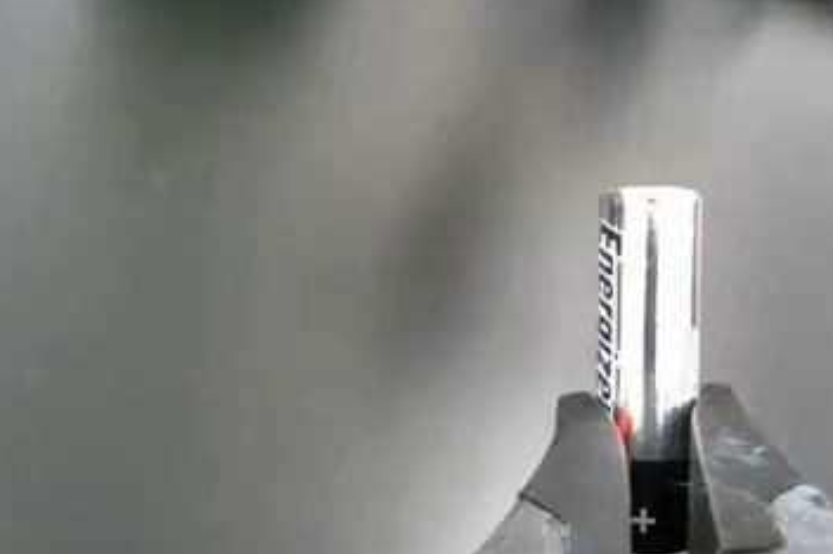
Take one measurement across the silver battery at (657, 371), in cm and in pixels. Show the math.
True span ≈ 1.4 cm
Edge pixels: (596, 370), (698, 372)
Span in pixels = √((698 - 596)² + (372 - 370)²) = 102 px
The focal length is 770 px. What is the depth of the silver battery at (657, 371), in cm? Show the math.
Distance from the camera = focal length × true span / span in pixels = 770 × 1.4 / 102 = 10.6 cm
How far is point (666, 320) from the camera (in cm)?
10.3
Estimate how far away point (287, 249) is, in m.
0.317
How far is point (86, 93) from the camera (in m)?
0.326
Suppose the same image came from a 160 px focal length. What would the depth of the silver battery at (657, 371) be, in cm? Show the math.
Distance from the camera = focal length × true span / span in pixels = 160 × 1.4 / 102 = 2.2 cm
